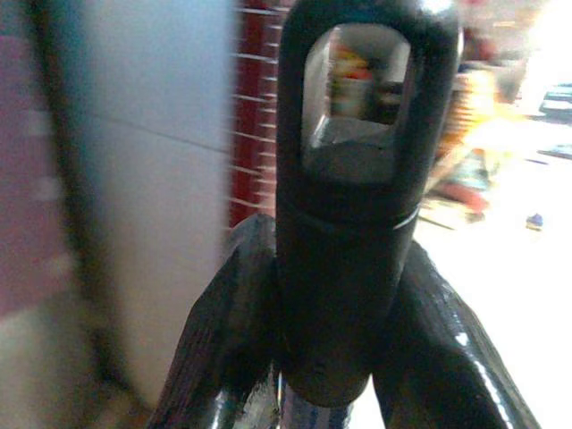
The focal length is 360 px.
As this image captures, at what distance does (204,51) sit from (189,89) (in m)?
0.062

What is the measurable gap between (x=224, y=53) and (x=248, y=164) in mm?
146

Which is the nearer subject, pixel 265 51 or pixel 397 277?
pixel 397 277

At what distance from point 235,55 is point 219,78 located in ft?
0.139

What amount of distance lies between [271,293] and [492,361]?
3.7 centimetres

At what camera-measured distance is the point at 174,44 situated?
0.517 m

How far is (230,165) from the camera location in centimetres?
53.4

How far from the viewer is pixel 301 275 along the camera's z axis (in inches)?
2.44

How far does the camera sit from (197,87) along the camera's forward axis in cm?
51.8

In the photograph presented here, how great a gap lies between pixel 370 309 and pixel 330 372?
0.019 m

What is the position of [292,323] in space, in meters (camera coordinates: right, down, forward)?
(0.001, 0.021, 0.068)

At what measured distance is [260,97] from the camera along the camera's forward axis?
459 millimetres

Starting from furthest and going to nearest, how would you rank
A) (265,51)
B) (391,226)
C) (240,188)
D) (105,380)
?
(105,380) > (240,188) > (265,51) > (391,226)

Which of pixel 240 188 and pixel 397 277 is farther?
pixel 240 188

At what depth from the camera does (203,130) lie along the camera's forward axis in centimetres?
54.2

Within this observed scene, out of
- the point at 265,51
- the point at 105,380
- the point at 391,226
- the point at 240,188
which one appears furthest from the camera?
the point at 105,380

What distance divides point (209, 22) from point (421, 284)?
0.492 meters

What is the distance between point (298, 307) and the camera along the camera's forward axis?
2.59 inches

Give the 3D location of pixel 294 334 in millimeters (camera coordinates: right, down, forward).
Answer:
(2, 24, 70)

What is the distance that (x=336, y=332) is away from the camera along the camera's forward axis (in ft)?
0.217

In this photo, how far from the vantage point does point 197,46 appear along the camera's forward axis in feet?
1.616

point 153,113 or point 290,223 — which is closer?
point 290,223

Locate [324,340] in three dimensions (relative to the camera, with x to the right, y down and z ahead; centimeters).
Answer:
(0.7, 2.4, 6.8)
